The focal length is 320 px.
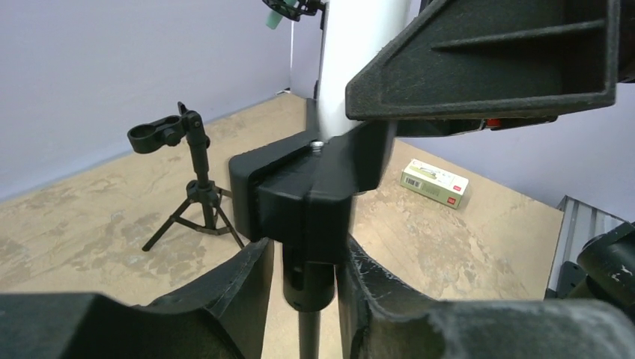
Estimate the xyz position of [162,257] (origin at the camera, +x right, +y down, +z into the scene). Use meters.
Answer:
(-0.217, 0.102, 0.435)

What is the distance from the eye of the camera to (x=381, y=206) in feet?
1.854

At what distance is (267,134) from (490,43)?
63.8 centimetres

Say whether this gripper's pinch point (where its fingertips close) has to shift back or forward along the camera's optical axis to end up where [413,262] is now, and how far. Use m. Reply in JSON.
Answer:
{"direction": "forward", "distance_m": 0.326}

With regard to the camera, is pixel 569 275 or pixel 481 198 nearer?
pixel 569 275

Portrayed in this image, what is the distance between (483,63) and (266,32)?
0.790m

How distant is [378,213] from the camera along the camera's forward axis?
550mm

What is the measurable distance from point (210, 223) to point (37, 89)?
34.6cm

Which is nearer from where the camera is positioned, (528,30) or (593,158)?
(528,30)

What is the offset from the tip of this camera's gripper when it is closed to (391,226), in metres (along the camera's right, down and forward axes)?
(0.121, 0.047, 0.381)

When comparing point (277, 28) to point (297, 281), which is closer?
point (297, 281)

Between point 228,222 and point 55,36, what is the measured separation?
1.286 ft

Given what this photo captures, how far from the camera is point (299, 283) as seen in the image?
11.1cm

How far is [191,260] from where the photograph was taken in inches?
17.20

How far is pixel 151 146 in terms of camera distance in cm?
32.8

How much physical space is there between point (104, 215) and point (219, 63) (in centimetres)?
41.3

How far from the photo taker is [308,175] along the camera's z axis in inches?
3.93

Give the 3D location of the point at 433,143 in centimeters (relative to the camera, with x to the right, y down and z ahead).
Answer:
(25.4, -9.0, 73.2)

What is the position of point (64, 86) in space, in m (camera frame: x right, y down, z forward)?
(-0.417, -0.156, 0.515)

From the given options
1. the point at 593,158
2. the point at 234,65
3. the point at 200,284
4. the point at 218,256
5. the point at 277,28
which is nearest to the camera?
the point at 200,284

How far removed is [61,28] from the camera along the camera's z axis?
480 millimetres

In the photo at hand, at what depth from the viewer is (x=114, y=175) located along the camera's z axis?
1.832 ft

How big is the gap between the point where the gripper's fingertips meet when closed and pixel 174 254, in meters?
0.361

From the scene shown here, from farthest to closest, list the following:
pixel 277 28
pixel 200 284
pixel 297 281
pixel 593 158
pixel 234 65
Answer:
pixel 277 28
pixel 234 65
pixel 593 158
pixel 297 281
pixel 200 284

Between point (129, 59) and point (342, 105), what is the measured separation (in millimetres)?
604

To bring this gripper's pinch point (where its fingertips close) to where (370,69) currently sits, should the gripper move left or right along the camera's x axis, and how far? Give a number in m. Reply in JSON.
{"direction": "right", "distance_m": 0.024}

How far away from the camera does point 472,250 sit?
504 mm
